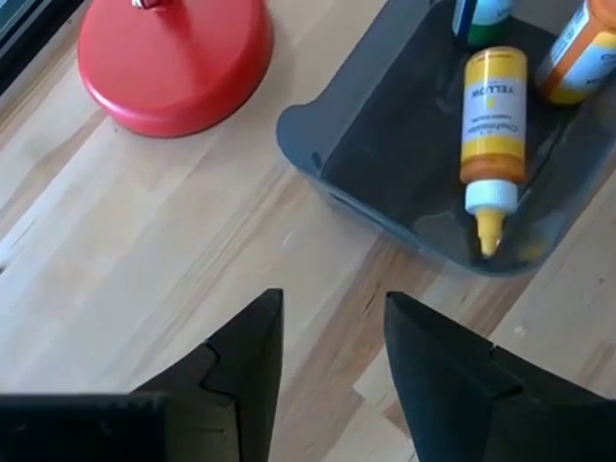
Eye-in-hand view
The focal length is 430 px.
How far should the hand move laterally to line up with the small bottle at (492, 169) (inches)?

I'd say 3.8 inches to the right.

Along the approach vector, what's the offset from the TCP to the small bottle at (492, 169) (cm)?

14.0 centimeters ahead.

